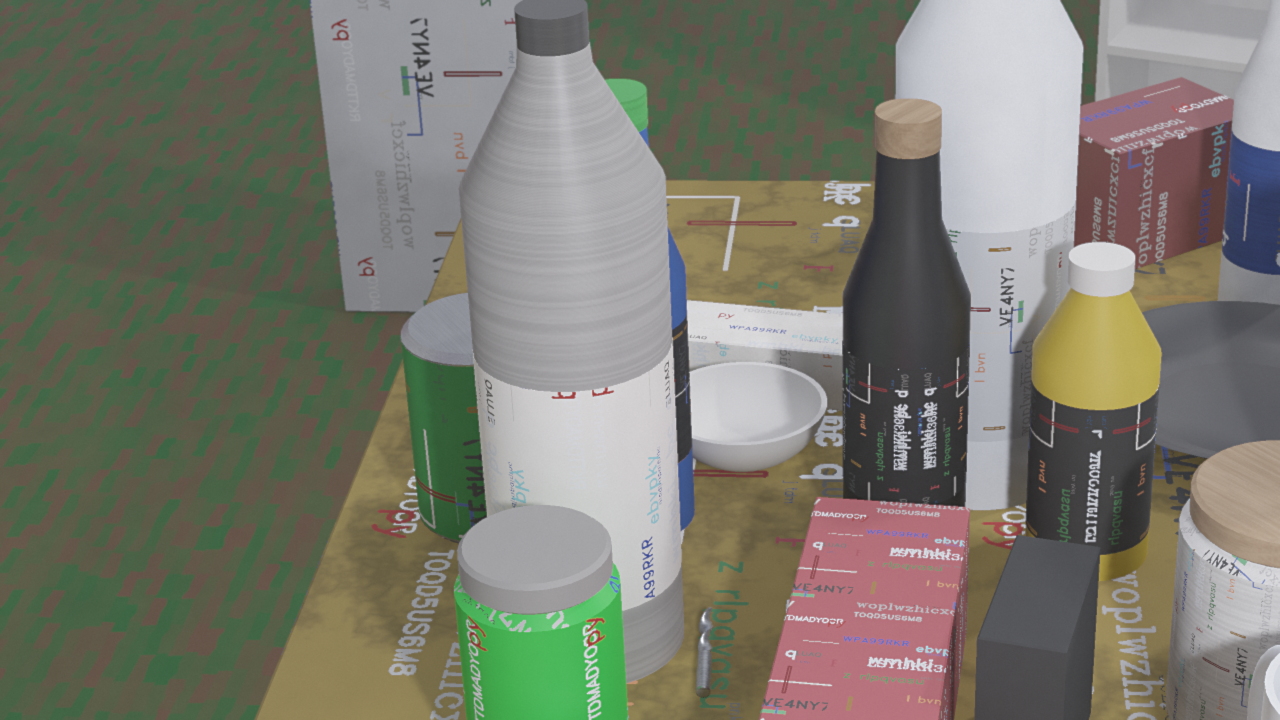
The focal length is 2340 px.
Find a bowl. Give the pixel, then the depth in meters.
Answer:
(752, 414), 1.267 meters

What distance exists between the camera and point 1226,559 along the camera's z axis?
95.2 centimetres

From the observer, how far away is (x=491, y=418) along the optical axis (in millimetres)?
1020

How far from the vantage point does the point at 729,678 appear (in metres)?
1.069

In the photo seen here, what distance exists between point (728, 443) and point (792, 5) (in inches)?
107.26

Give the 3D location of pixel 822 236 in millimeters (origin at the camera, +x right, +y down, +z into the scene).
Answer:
(115, -78, 1477)

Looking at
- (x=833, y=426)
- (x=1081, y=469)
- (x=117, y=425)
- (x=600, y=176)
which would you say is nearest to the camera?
(x=600, y=176)

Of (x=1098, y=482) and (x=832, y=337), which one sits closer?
(x=1098, y=482)

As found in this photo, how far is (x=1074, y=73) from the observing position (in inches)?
43.13

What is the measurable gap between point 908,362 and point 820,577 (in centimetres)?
12.2

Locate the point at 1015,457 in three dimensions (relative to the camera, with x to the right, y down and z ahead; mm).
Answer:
(188, 49, 1173)

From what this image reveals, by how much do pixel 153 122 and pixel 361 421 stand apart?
102.0 centimetres

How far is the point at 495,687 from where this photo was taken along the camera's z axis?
3.154 feet

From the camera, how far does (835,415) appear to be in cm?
127.6

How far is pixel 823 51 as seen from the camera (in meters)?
3.649

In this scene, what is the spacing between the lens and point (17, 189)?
3.310 meters

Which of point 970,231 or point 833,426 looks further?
point 833,426

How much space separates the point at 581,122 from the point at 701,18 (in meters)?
2.885
